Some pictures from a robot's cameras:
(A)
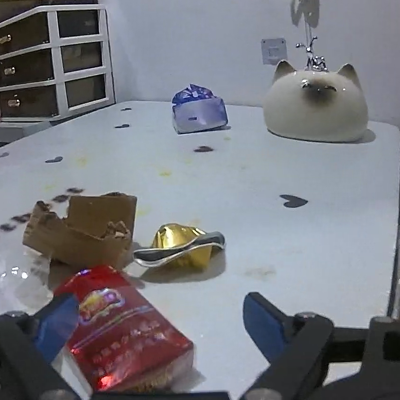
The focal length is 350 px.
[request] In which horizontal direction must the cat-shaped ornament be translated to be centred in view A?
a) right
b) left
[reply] b) left
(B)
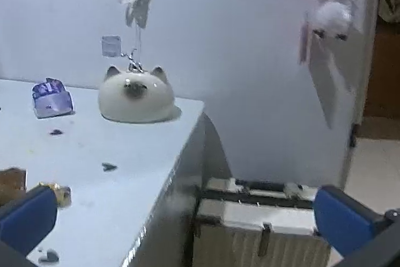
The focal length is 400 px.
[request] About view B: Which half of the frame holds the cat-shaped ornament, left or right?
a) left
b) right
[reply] a) left
